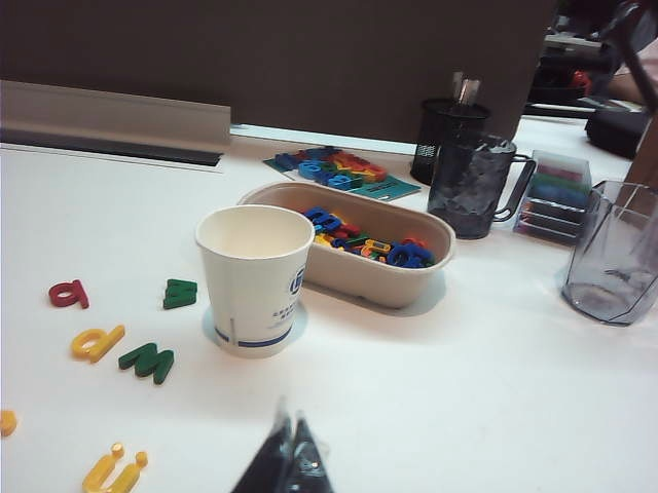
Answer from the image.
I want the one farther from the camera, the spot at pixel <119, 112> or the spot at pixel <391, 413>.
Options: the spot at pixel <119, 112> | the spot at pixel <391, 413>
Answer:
the spot at pixel <119, 112>
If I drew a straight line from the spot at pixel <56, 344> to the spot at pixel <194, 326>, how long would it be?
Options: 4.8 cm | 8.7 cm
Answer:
8.7 cm
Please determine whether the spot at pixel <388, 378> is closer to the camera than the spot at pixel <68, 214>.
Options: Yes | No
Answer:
Yes
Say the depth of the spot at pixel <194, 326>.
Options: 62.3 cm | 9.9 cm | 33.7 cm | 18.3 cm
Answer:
33.7 cm
